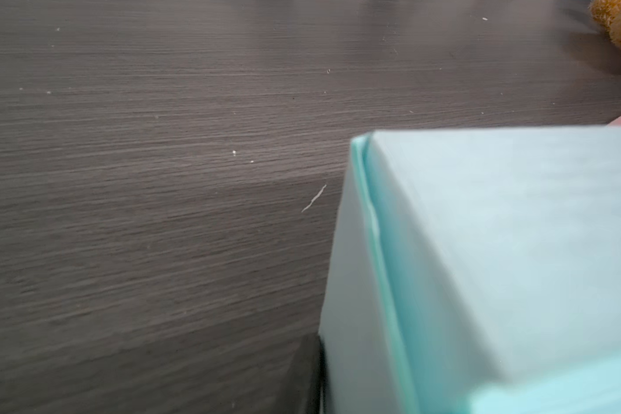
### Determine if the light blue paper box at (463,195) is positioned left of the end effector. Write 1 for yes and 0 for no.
0

